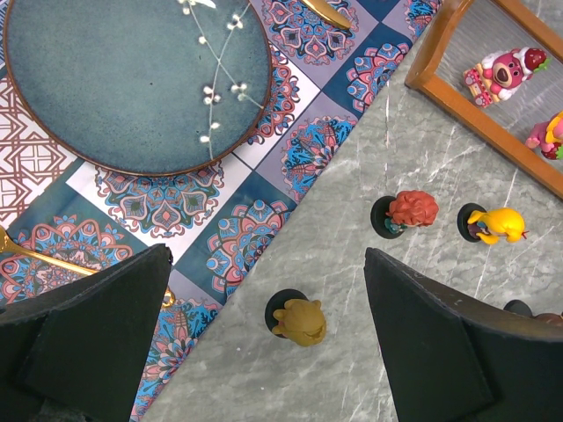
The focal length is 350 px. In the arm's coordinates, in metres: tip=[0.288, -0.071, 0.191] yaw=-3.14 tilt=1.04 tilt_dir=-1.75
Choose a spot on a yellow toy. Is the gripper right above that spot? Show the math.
Yellow toy: pixel (478, 223)
Where the gripper would land: (216, 256)
Error right in the image ≈ 0.285 m
Error up in the image ≈ 0.042 m
Image right, in the arm's axes = (cos(yaw), sin(yaw)) = (cos(-3.14), sin(-3.14)) = (-1.000, -0.002)
Image up, in the arm's axes = (-sin(yaw), cos(yaw)) = (0.002, -1.000)
Move = error right · image right + error up · image up = 0.285 · (-1.000, -0.002) + 0.042 · (0.002, -1.000) = (-0.285, -0.043) m
Target = tip + move = (0.288, -0.071) + (-0.285, -0.043) = (0.003, -0.114) m
Distance to move = √((-0.285)² + (-0.043)²) = 0.288 m
Lined up (within 0.02 m)? 0.288 ≥ 0.02, so no
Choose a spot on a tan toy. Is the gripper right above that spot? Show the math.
Tan toy: pixel (294, 318)
Where the gripper would land: (216, 256)
Error right in the image ≈ 0.062 m
Error up in the image ≈ -0.051 m
Image right, in the arm's axes = (cos(yaw), sin(yaw)) = (cos(-3.14), sin(-3.14)) = (-1.000, -0.002)
Image up, in the arm's axes = (-sin(yaw), cos(yaw)) = (0.002, -1.000)
Move = error right · image right + error up · image up = 0.062 · (-1.000, -0.002) + (-0.051) · (0.002, -1.000) = (-0.062, 0.051) m
Target = tip + move = (0.288, -0.071) + (-0.062, 0.051) = (0.226, -0.020) m
Distance to move = √((-0.062)² + 0.051²) = 0.080 m
Lined up (within 0.02 m)? 0.080 ≥ 0.02, so no
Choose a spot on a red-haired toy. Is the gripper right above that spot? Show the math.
Red-haired toy: pixel (415, 208)
Where the gripper would land: (216, 256)
Error right in the image ≈ 0.177 m
Error up in the image ≈ 0.048 m
Image right, in the arm's axes = (cos(yaw), sin(yaw)) = (cos(-3.14), sin(-3.14)) = (-1.000, -0.002)
Image up, in the arm's axes = (-sin(yaw), cos(yaw)) = (0.002, -1.000)
Move = error right · image right + error up · image up = 0.177 · (-1.000, -0.002) + 0.048 · (0.002, -1.000) = (-0.177, -0.048) m
Target = tip + move = (0.288, -0.071) + (-0.177, -0.048) = (0.111, -0.119) m
Distance to move = √((-0.177)² + (-0.048)²) = 0.183 m
Lined up (within 0.02 m)? 0.183 ≥ 0.02, so no
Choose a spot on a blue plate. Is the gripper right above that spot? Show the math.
Blue plate: pixel (112, 75)
Where the gripper would land: (216, 256)
Error right in the image ≈ -0.098 m
Error up in the image ≈ 0.154 m
Image right, in the arm's axes = (cos(yaw), sin(yaw)) = (cos(-3.14), sin(-3.14)) = (-1.000, -0.002)
Image up, in the arm's axes = (-sin(yaw), cos(yaw)) = (0.002, -1.000)
Move = error right · image right + error up · image up = -0.098 · (-1.000, -0.002) + 0.154 · (0.002, -1.000) = (0.098, -0.154) m
Target = tip + move = (0.288, -0.071) + (0.098, -0.154) = (0.386, -0.225) m
Distance to move = √(0.098² + (-0.154)²) = 0.183 m
Lined up (within 0.02 m)? 0.183 ≥ 0.02, so no
